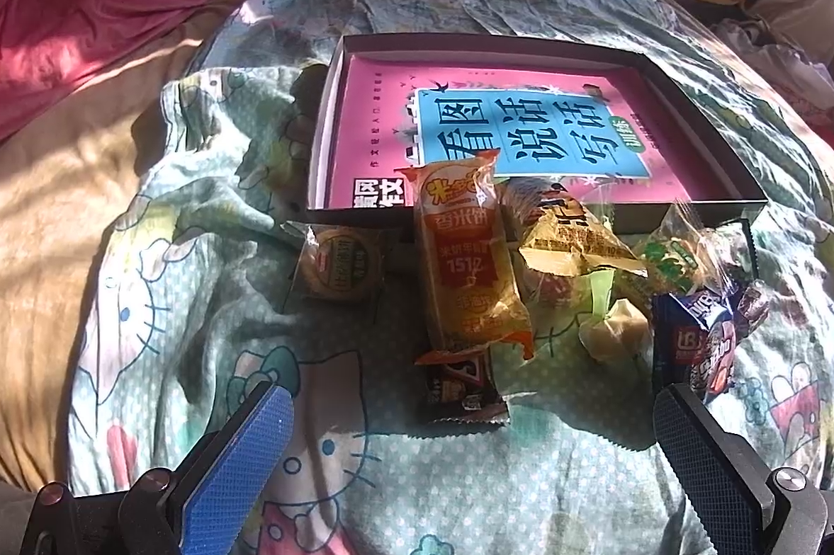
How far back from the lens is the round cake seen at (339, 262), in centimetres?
roughly 19.3 cm
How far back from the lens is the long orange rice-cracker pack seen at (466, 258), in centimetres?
roughly 17.8 cm
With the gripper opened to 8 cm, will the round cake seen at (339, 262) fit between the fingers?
yes
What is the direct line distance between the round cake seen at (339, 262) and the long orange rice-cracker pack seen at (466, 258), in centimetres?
roughly 6.1 cm
